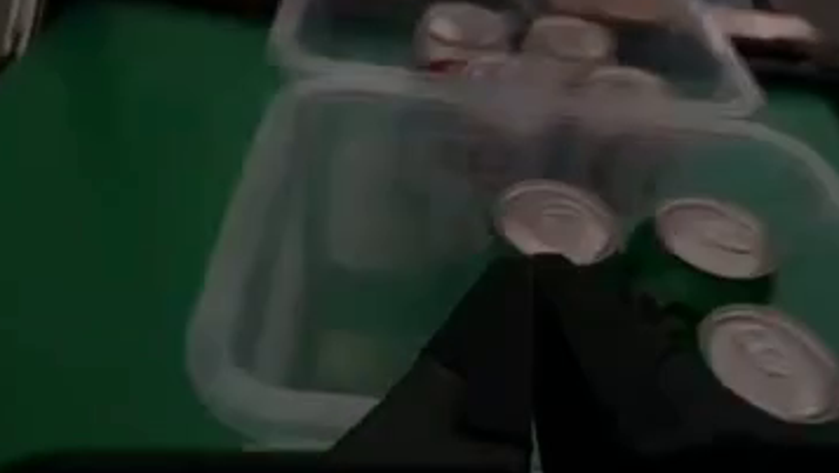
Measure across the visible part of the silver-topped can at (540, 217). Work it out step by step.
Real size ≈ 5.4 cm
Endpoints: (494, 209), (619, 233)
Size in the image = sqrt((619 - 494)^2 + (233 - 209)^2) = 127 px
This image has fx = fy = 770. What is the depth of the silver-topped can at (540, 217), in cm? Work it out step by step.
Distance from the camera = focal length * real size / size in the image = 770 * 5.4 / 127 = 32.7 cm
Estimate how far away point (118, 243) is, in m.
0.45
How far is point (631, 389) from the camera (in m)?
0.07
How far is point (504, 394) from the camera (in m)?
0.07
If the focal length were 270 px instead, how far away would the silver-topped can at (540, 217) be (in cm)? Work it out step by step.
Distance from the camera = focal length * real size / size in the image = 270 * 5.4 / 127 = 11.5 cm
